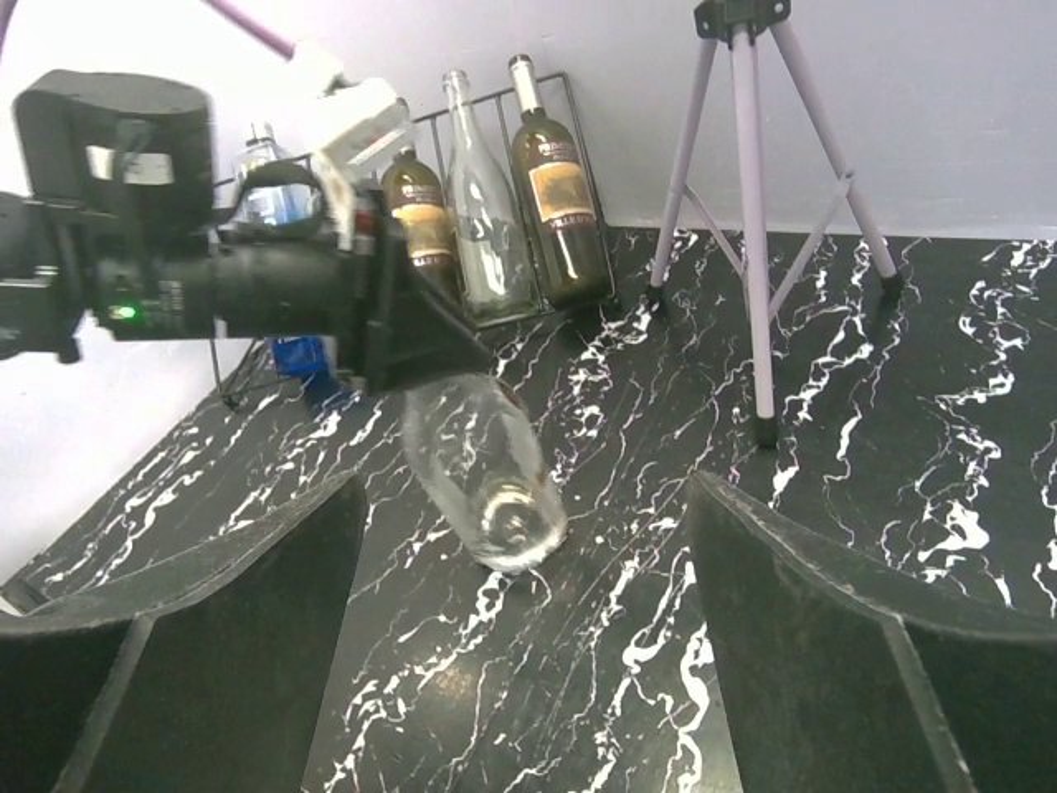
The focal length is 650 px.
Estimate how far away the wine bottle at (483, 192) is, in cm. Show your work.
Real span ~ 29.6 cm
Opposite edges: (463, 73), (504, 317)
Span in the image = sqrt((504 - 463)**2 + (317 - 73)**2) = 247 px
Distance = focal length * real span / span in the image = 650 * 29.6 / 247 = 77.9 cm
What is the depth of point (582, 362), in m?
0.685
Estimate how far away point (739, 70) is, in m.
0.429
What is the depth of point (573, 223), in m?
0.695
